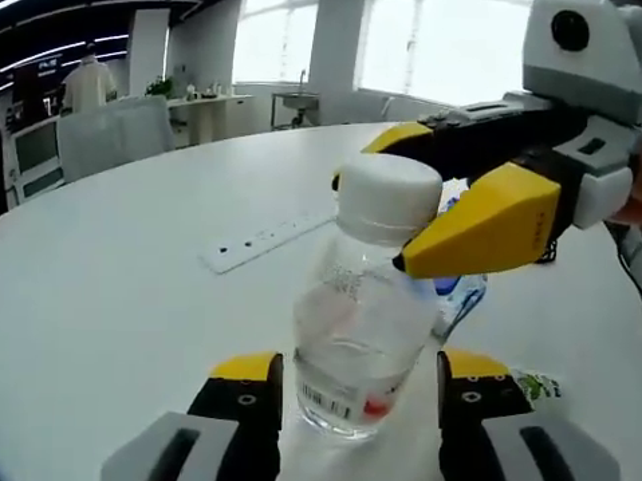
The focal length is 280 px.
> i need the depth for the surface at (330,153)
Approximately 29.9 in.
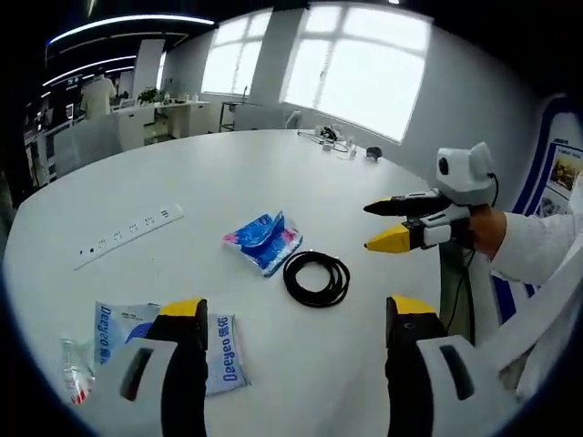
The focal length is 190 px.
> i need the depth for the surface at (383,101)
Approximately 66.4 in.
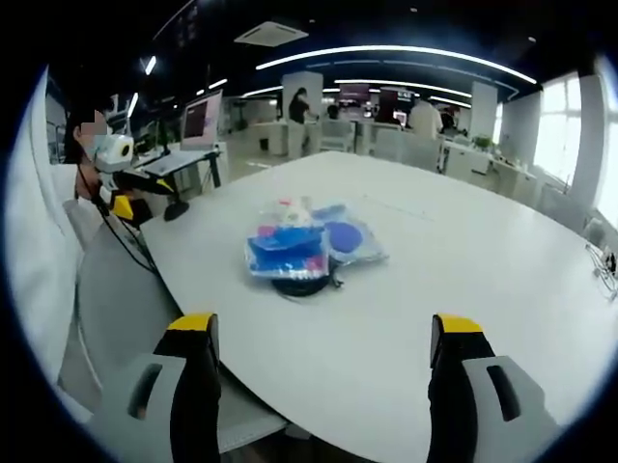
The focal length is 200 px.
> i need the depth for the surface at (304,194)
Approximately 26.3 in.
